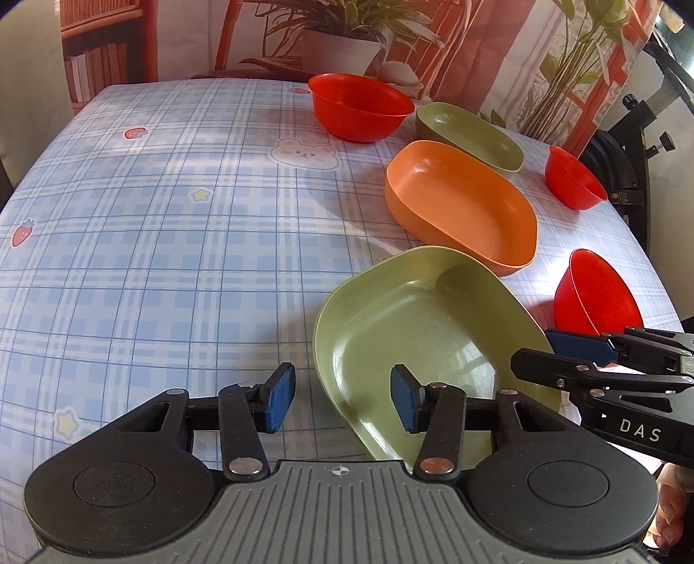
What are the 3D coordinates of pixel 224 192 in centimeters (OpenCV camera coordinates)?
(-8.8, -7.6, 22.3)

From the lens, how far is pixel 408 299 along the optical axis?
7.83 inches

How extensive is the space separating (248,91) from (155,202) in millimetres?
215

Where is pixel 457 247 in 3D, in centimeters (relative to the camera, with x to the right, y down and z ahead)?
(7.6, -3.1, 20.3)

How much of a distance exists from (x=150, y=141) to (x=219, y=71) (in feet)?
0.882

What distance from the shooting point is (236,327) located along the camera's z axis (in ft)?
0.561

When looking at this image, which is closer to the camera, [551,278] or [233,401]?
[233,401]

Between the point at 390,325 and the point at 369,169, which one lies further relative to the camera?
the point at 369,169

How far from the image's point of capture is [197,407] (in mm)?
84

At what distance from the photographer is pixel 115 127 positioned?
0.246 metres

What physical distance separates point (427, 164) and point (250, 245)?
183mm

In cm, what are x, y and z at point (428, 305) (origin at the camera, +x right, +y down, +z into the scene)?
(5.4, 0.7, 20.1)

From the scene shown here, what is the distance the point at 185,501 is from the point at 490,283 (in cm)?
19.6

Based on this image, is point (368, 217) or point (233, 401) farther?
point (368, 217)

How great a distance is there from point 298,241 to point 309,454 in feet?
0.435

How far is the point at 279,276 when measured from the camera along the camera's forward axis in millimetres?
195

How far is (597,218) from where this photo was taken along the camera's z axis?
37.3 cm

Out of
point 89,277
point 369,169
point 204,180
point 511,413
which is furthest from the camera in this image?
point 369,169

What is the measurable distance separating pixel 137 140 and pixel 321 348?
264 millimetres

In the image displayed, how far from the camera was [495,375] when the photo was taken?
0.603ft

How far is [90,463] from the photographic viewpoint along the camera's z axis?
48 mm

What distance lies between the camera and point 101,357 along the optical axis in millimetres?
141

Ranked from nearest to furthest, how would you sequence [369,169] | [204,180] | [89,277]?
[89,277] < [204,180] < [369,169]
